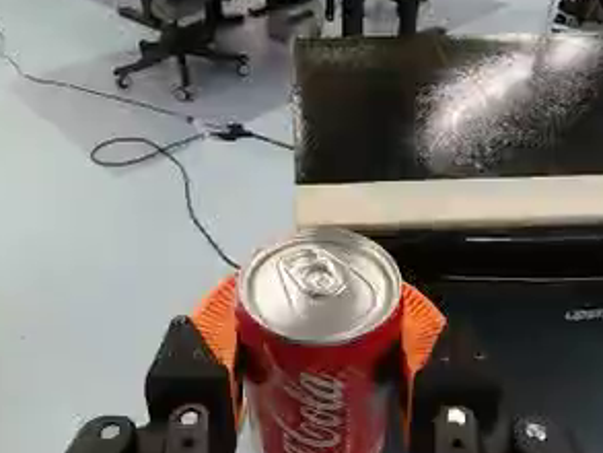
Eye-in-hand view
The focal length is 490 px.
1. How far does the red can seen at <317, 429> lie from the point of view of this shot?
approx. 17.4cm
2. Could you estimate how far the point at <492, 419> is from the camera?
approx. 13.3cm
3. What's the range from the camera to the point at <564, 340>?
approx. 38.7cm
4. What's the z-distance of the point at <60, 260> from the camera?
approx. 146.1cm
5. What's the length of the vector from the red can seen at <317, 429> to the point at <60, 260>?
approx. 146.8cm
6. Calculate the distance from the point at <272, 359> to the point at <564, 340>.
approx. 32.2cm
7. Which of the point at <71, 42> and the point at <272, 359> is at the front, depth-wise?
the point at <272, 359>
